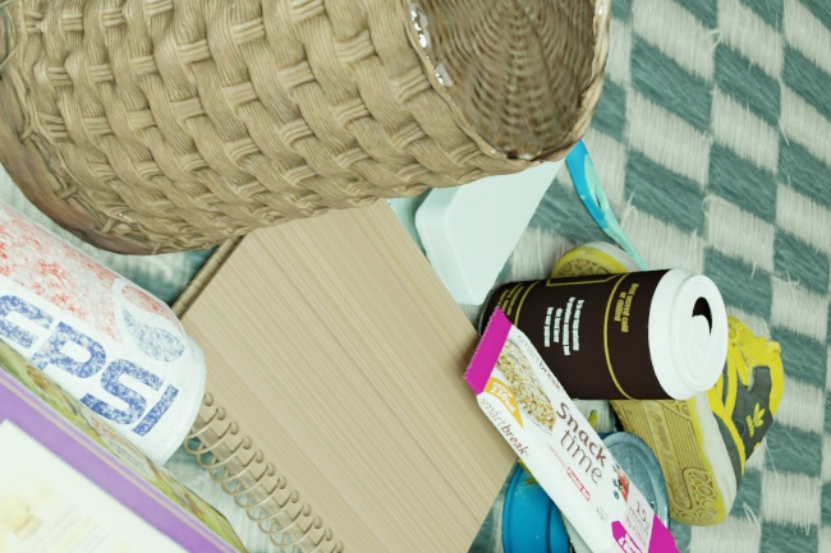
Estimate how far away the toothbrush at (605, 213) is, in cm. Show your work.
Edge pixels: (577, 143), (640, 268)
Actual span across the view: about 9.4 cm
Span in pixels = sqrt((640 - 577)^2 + (268 - 143)^2) = 140 px
Focal length: about 1170 px
Distance from the camera = focal length * actual span / span in pixels = 1170 * 9.4 / 140 = 78.6 cm
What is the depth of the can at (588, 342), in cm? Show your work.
Edge pixels: (481, 326), (725, 309)
Actual span across the view: about 13.9 cm
Span in pixels = sqrt((725 - 481)^2 + (326 - 309)^2) = 245 px
Distance from the camera = focal length * actual span / span in pixels = 1170 * 13.9 / 245 = 66.4 cm
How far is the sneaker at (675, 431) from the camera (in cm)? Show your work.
Edge pixels: (570, 248), (722, 522)
Actual span across the view: about 20.8 cm
Span in pixels = sqrt((722 - 570)^2 + (522 - 248)^2) = 313 px
Distance from the camera = focal length * actual span / span in pixels = 1170 * 20.8 / 313 = 77.8 cm
